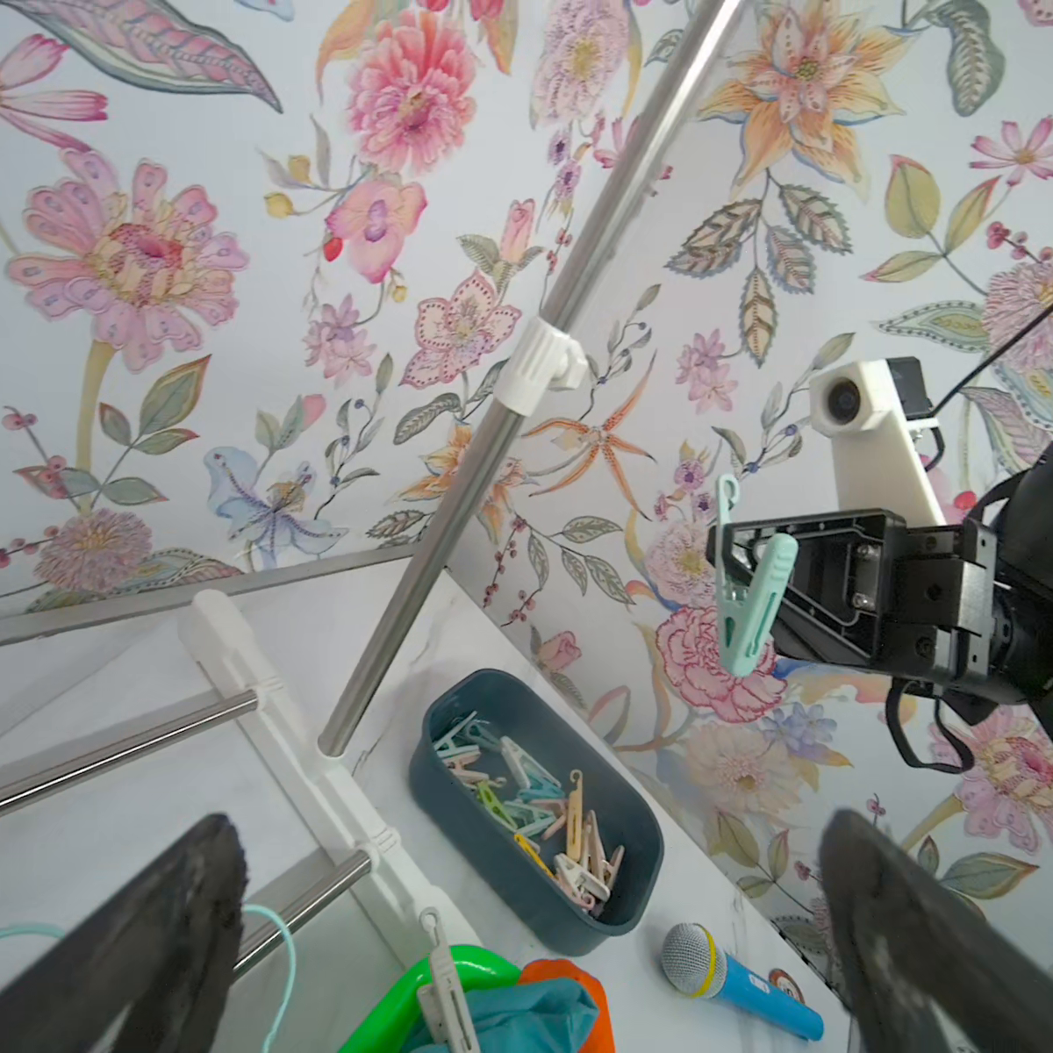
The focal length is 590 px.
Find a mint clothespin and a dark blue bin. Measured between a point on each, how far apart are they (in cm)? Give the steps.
Mint clothespin: at (749, 605), depth ≈ 22.9 cm
Dark blue bin: at (492, 692), depth ≈ 63.5 cm
Offset in the image plane ≈ 19.5 cm
Depth offset = 63.5 - 22.9 = 40.6 cm
Straight-line distance = √(offset in the image plane² + depth offset²) = √(19.5² + 40.6²) = 45.0 cm
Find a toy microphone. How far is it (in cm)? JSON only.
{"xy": [703, 970], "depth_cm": 50.7}
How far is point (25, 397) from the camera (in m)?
0.426
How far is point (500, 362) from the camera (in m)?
0.804
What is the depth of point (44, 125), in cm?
34.8
